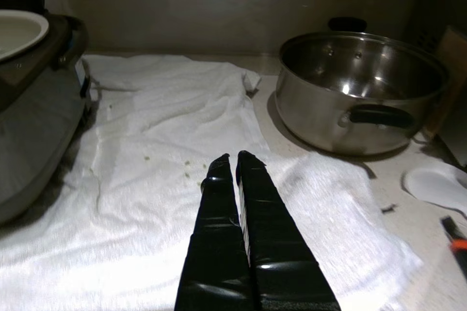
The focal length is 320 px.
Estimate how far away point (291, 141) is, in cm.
52.8
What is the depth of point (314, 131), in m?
0.48
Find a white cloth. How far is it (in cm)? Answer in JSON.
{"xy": [82, 262], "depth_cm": 35.3}
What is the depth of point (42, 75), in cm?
37.5
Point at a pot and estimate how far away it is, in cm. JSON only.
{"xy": [362, 84], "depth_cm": 57.7}
